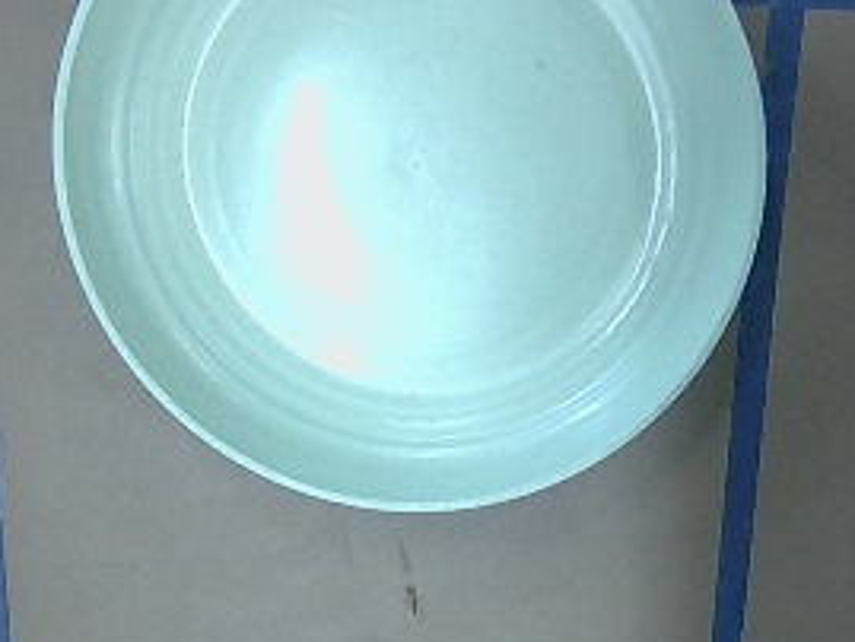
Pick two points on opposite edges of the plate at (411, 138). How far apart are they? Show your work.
Physical size ≈ 19.4 cm
Edges: (55, 150), (761, 150)
Size in pixels = 761 - 55 = 706 px
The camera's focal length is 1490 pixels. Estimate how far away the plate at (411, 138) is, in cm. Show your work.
Distance = focal length · physical size / size in pixels = 1490 · 19.4 / 706 = 40.9 cm
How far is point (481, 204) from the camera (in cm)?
42.8
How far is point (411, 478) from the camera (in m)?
0.439
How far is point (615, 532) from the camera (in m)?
0.465
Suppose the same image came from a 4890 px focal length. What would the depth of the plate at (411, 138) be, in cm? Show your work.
Distance = focal length · physical size / size in pixels = 4890 · 19.4 / 706 = 134.4 cm
